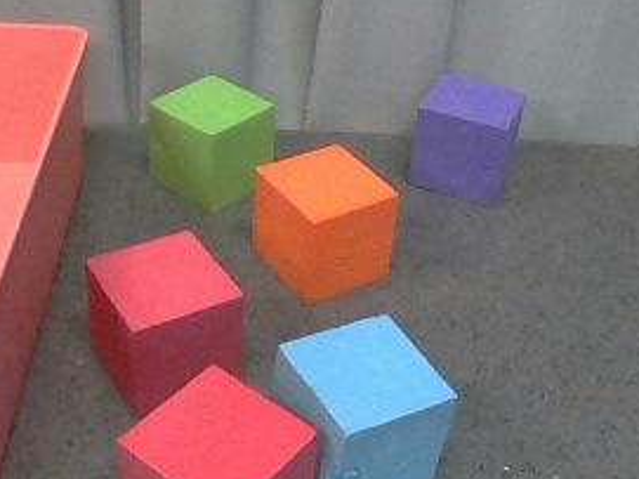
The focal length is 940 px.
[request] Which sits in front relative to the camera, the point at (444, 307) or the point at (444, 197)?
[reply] The point at (444, 307), I think.
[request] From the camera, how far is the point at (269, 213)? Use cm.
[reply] 55 cm, roughly.
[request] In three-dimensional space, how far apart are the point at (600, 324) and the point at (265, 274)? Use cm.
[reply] Straight line: 20 cm.
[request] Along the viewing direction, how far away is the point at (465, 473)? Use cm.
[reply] About 46 cm from the camera.
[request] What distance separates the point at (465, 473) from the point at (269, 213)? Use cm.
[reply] I get 19 cm.
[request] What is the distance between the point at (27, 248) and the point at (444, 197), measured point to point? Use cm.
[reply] It comes to 31 cm.
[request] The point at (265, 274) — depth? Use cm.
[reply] 57 cm.
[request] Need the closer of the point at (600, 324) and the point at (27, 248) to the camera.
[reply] The point at (27, 248), it seems.
